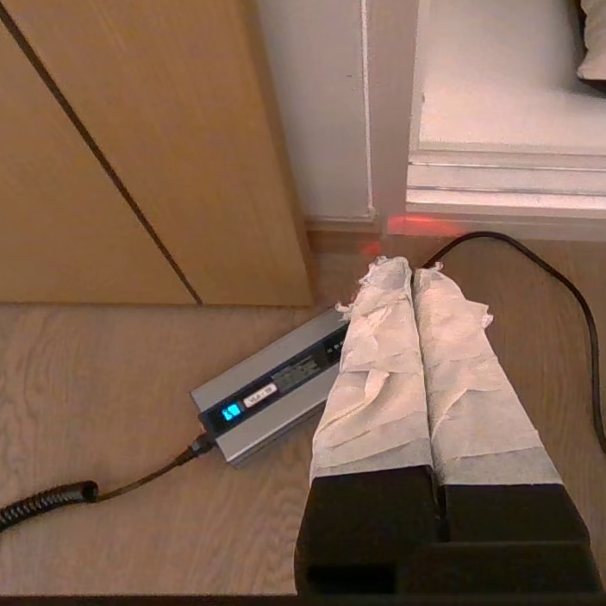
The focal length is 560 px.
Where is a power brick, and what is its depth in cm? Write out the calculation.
Pixel: (271, 398)
Edges: (260, 351), (300, 417)
Span in the image = √((300 − 260)² + (417 − 351)²) = 77 px
True span ≈ 10.0 cm
Depth = focal length × true span / span in the image = 560 × 10.0 / 77 = 72.7 cm
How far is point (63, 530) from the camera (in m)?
0.690
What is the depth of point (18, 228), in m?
0.616
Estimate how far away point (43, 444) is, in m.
0.735
